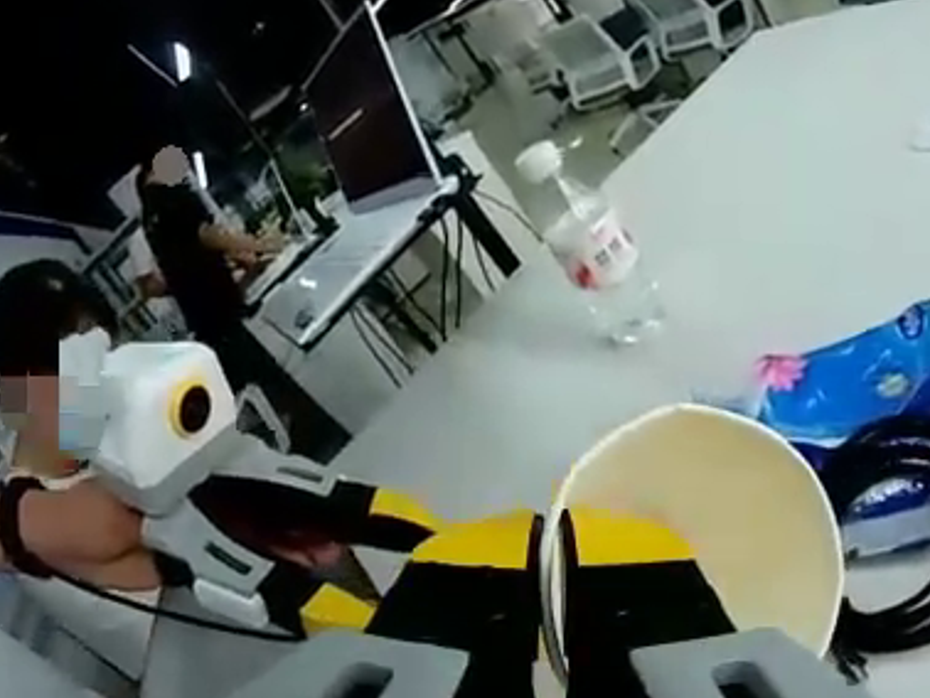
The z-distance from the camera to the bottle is 37.0 cm.
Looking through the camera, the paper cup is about 10.9 cm away.
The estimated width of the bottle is 5.4 cm.
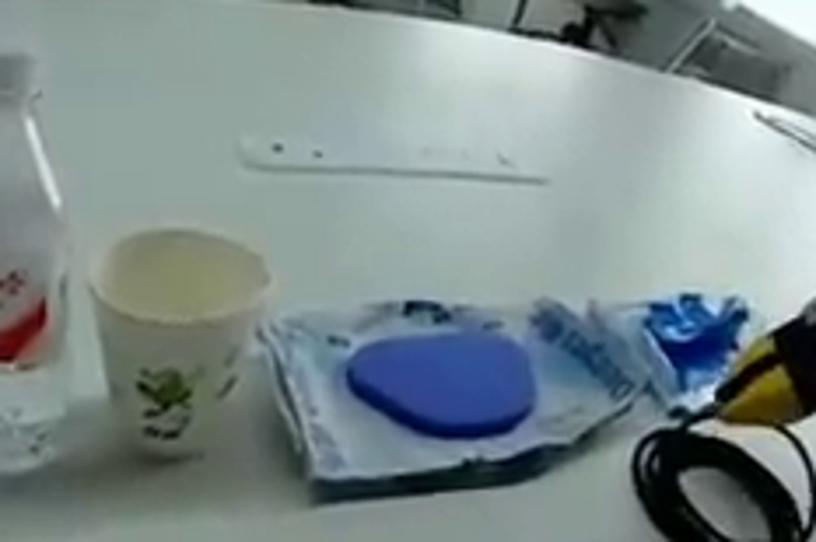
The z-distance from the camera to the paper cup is 31.4 cm.
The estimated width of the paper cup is 5.7 cm.
